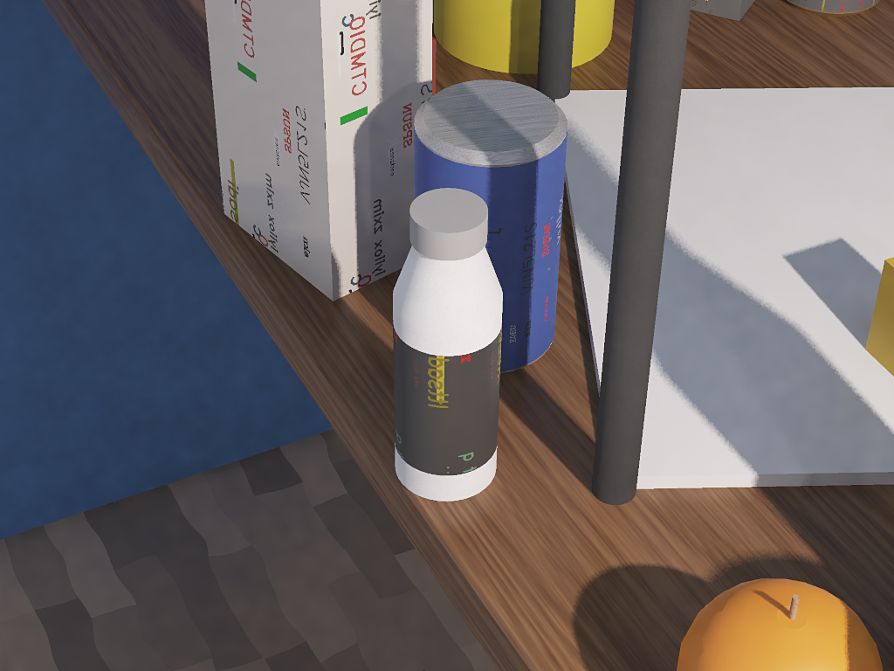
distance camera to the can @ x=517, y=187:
27.9 inches
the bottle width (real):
1.7 inches
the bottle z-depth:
26.0 inches
